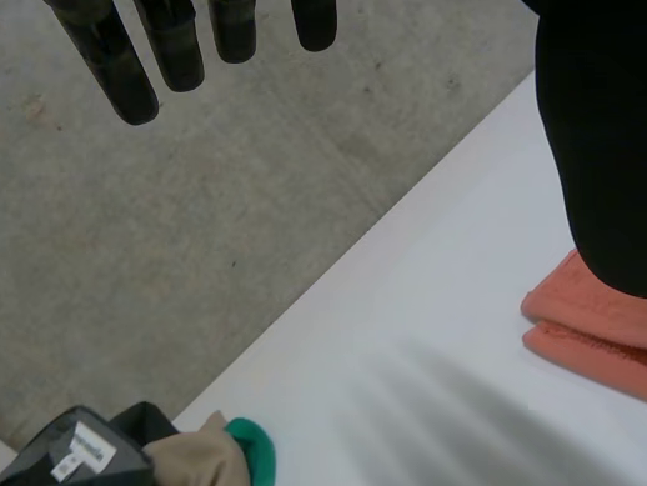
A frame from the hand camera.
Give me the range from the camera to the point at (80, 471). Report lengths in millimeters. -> Roughly 311 mm from the viewpoint.
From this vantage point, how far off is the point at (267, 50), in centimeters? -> About 66.0 cm from the camera.
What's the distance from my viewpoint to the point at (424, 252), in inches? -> Maybe 20.1 in.
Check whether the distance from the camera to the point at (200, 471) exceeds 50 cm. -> No.
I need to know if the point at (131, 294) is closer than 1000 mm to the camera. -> Yes.
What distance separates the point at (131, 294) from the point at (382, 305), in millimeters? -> Somewhere around 352 mm.
